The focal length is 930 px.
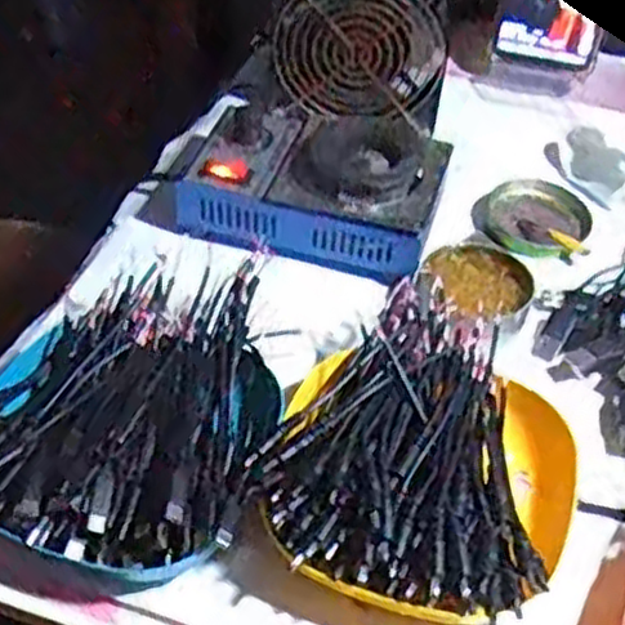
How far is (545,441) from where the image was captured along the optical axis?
17.77 inches

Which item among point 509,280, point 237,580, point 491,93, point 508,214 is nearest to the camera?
point 237,580

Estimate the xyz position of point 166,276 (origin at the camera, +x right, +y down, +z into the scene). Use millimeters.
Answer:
(-76, -19, 488)

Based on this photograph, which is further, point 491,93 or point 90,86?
point 90,86

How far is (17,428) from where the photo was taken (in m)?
0.42

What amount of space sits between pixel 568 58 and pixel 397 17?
0.15 meters

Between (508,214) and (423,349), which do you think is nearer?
(423,349)

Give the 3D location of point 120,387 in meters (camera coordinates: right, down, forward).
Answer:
(-0.092, 0.036, 0.441)

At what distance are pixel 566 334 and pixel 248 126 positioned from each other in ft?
0.77

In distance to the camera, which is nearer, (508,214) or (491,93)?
(508,214)

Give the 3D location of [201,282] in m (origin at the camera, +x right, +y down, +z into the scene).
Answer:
(-0.058, -0.015, 0.488)

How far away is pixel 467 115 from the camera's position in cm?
72.0

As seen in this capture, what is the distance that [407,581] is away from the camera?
1.233 feet

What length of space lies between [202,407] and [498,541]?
14.9 cm

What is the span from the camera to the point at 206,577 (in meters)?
0.41

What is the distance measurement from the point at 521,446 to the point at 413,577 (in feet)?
0.37

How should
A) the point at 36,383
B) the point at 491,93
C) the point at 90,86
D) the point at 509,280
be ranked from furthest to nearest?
the point at 90,86, the point at 491,93, the point at 509,280, the point at 36,383

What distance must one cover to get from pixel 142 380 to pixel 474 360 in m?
0.16

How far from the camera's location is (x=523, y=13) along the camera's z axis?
27.03 inches

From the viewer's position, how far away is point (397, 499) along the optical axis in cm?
39.3

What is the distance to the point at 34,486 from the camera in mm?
392

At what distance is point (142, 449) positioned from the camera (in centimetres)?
41.9

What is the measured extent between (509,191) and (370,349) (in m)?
0.21
